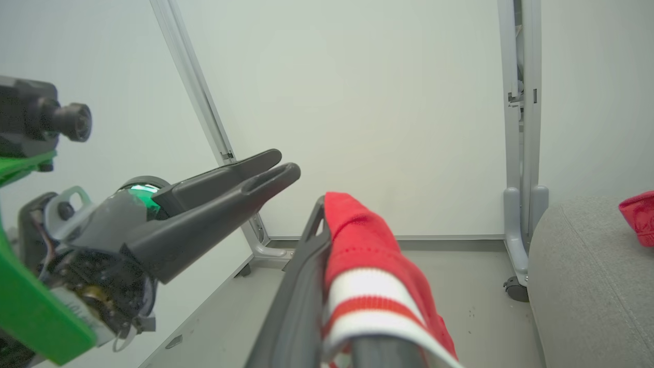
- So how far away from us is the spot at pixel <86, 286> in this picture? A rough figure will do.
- I'd say 0.10 metres.
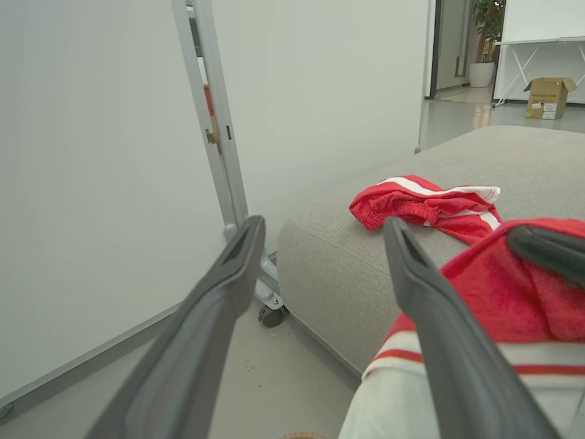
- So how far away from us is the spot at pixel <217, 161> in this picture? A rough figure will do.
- I'd say 0.78 metres.
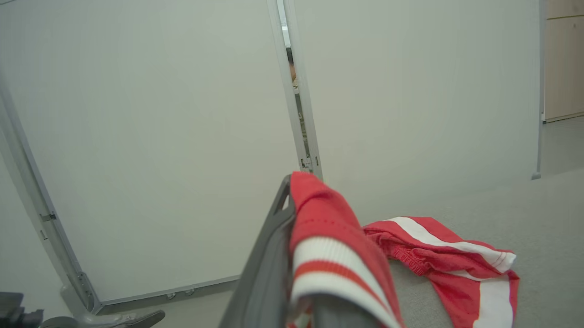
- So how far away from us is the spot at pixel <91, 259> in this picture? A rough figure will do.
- I'd say 0.86 metres.
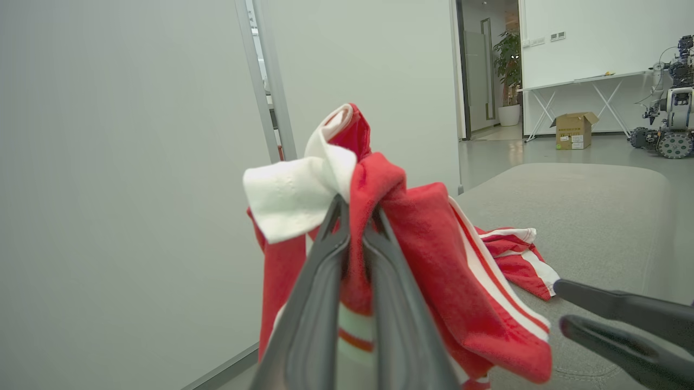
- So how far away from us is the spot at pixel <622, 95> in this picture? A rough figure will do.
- I'd say 2.72 metres.
